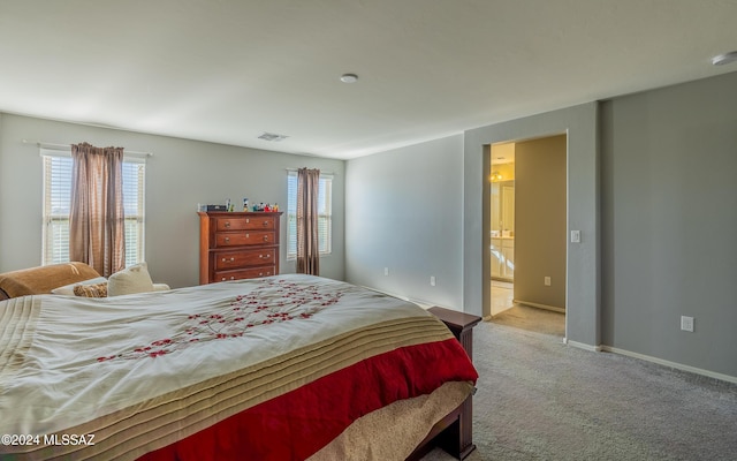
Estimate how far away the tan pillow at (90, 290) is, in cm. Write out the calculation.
Endpoints: (73, 292), (107, 289)
Actual span: about 29.2 cm
Apparent span = sqrt((107 - 73)^2 + (292 - 289)^2) = 34 px
Focal length: about 330 px
Depth = focal length * actual span / apparent span = 330 * 29.2 / 34 = 283.4 cm
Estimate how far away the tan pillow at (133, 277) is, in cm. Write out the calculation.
Endpoints: (107, 283), (151, 277)
Actual span: about 37.0 cm
Apparent span = sqrt((151 - 107)^2 + (283 - 277)^2) = 44 px
Depth = focal length * actual span / apparent span = 330 * 37.0 / 44 = 277.5 cm
